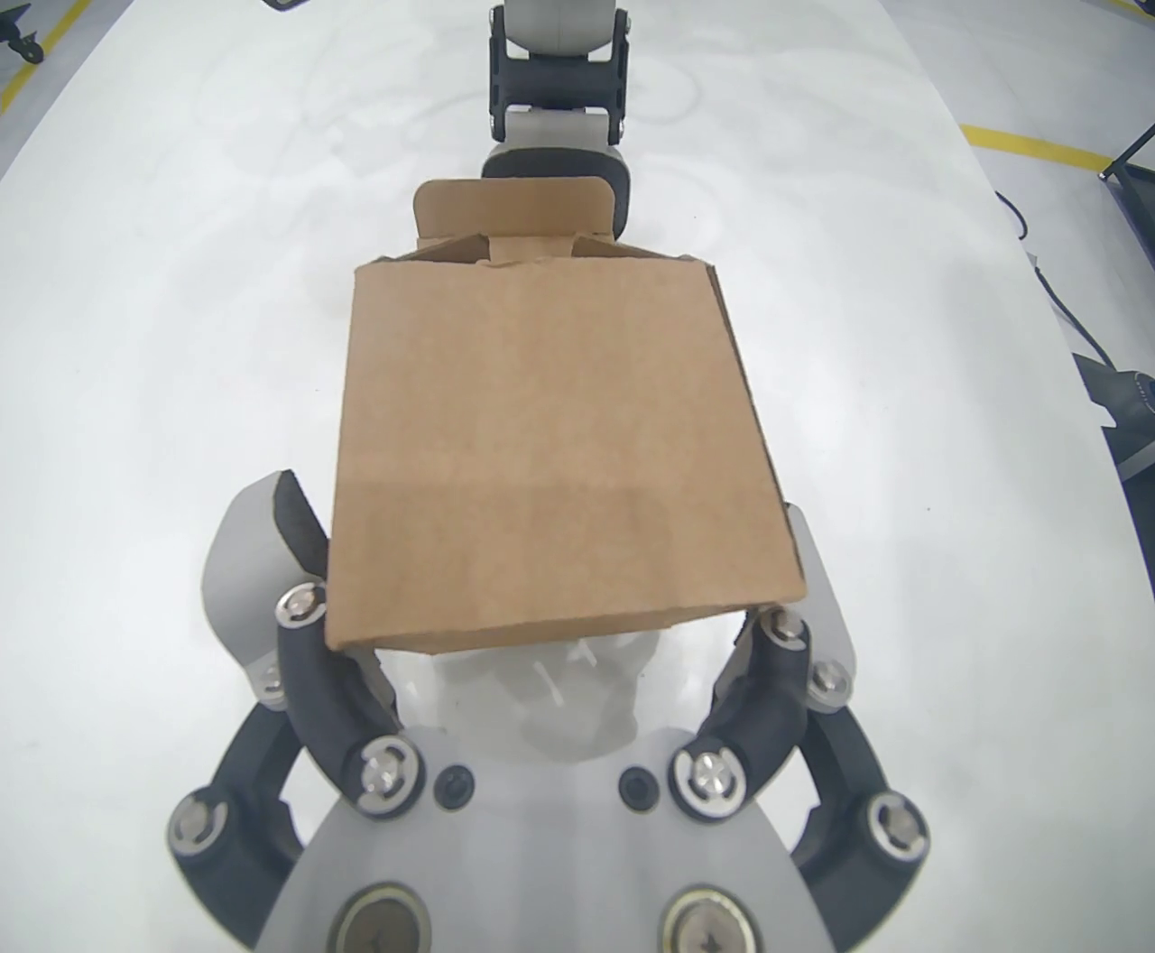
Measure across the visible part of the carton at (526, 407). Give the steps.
Actual size ≈ 8.2 cm
Edge pixels: (341, 426), (746, 385)
Size in the image = sqrt((746 - 341)^2 + (426 - 385)^2) = 407 px
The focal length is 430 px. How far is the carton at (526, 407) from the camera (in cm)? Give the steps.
Depth = focal length * actual size / size in the image = 430 * 8.2 / 407 = 8.7 cm
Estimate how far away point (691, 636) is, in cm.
15.1
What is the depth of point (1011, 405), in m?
0.19
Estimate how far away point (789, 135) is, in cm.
24.5
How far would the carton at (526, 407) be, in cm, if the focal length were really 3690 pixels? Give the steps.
Depth = focal length * actual size / size in the image = 3690 * 8.2 / 407 = 74.3 cm
